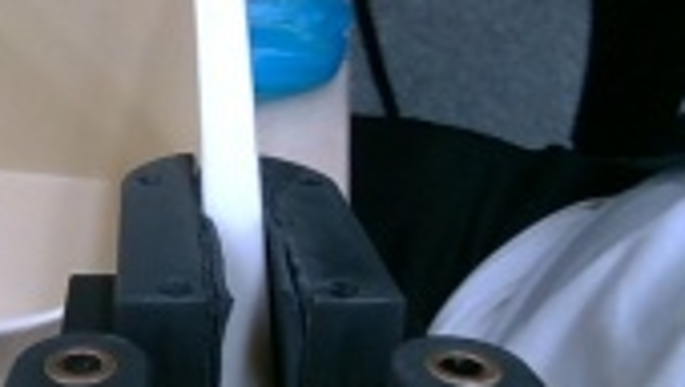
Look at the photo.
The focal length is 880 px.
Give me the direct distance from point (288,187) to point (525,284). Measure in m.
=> About 0.412 meters apart.
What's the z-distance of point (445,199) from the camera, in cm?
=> I'd estimate 56.6 centimeters.
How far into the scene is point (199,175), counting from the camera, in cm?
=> Approximately 10.4 centimeters.
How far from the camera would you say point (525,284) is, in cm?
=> Estimated at 50.3 centimeters.
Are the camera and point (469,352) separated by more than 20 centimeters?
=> no
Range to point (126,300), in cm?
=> Estimated at 7.6 centimeters.
